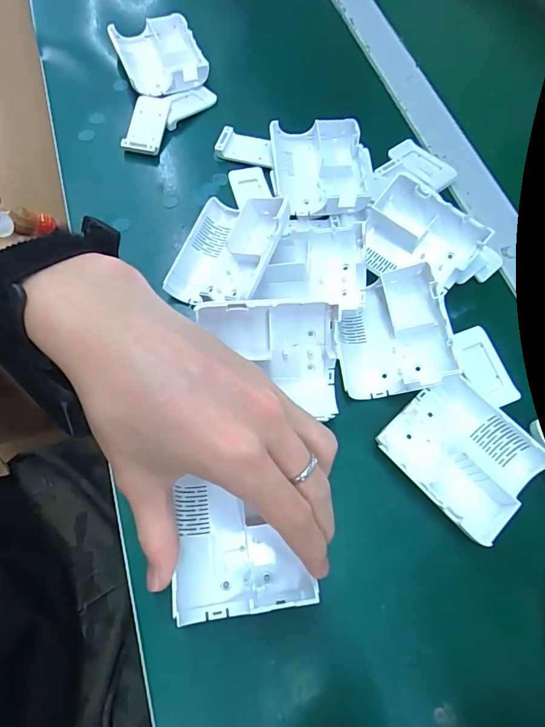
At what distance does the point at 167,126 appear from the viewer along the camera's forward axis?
0.351 metres

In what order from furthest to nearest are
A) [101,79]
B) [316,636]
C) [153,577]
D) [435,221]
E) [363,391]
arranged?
[101,79] → [435,221] → [363,391] → [316,636] → [153,577]

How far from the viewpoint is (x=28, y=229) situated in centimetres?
18.8

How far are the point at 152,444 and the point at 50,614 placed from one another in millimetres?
238

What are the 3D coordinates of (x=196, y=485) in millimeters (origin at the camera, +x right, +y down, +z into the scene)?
(-42, 67, 228)

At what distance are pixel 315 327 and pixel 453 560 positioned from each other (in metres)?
0.152

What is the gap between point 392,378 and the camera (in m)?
0.268

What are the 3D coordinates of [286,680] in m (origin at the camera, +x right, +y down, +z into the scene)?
(0.007, 0.160, 0.210)

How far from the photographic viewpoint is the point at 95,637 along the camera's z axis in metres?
0.334

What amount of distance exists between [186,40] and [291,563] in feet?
1.440

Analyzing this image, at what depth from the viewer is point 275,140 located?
33.6 cm

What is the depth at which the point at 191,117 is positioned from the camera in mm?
361

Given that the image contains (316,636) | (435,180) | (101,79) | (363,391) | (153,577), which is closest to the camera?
(153,577)

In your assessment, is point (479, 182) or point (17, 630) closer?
point (17, 630)

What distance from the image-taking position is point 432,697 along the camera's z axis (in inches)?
8.17

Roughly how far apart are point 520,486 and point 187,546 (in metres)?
0.193

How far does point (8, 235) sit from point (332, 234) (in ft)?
0.625

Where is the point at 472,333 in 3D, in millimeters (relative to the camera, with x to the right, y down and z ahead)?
(136, -20, 283)

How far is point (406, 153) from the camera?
354 millimetres

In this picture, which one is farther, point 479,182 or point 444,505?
point 479,182

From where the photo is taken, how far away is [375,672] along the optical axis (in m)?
0.210

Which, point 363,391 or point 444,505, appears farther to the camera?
point 363,391

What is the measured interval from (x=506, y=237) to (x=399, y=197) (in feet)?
0.315
